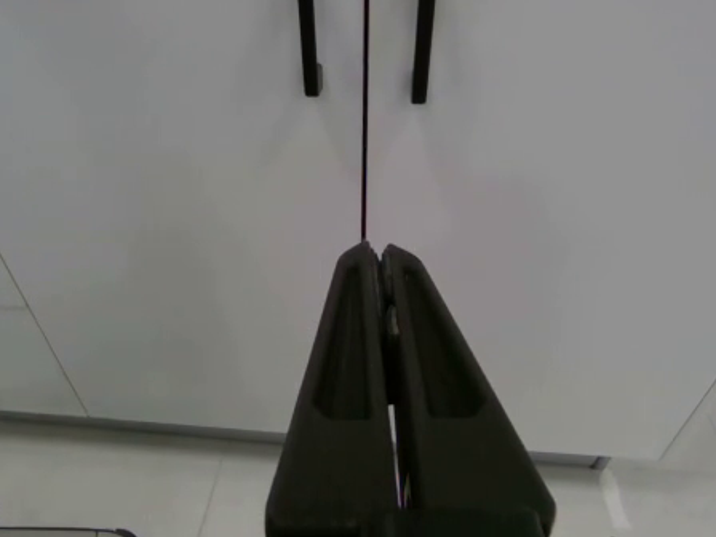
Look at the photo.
Operator: Tell me how far into the scene the spot at pixel (582, 275) sits, measured from the camera. Tell me briefly.
Robot: It's about 506 millimeters away.
Operator: The spot at pixel (574, 361) — depth? Tell me briefly.
Robot: The depth is 582 millimeters.
Operator: Under 940 millimeters from the camera, the spot at pixel (654, 189)? True or false?
Robot: True
Operator: Does the spot at pixel (512, 280) lie beyond 700 millimeters of the camera? True or false?
Robot: False
Operator: Estimate the true distance between the spot at pixel (16, 104) and the spot at pixel (654, 189). Tell me briefly.
Robot: Straight line: 542 millimeters.
